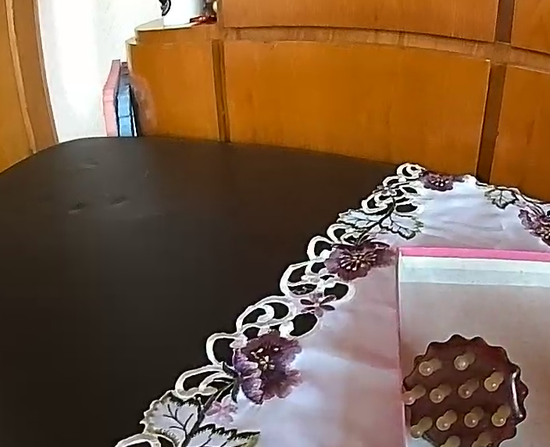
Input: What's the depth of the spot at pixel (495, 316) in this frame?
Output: The depth of the spot at pixel (495, 316) is 12.1 in.
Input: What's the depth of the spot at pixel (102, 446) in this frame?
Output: The depth of the spot at pixel (102, 446) is 10.0 in.
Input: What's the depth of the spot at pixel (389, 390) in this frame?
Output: The depth of the spot at pixel (389, 390) is 10.5 in.
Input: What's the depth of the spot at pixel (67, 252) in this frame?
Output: The depth of the spot at pixel (67, 252) is 18.7 in.
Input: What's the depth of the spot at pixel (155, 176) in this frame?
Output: The depth of the spot at pixel (155, 176) is 24.5 in.
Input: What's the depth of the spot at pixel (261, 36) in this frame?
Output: The depth of the spot at pixel (261, 36) is 25.1 in.
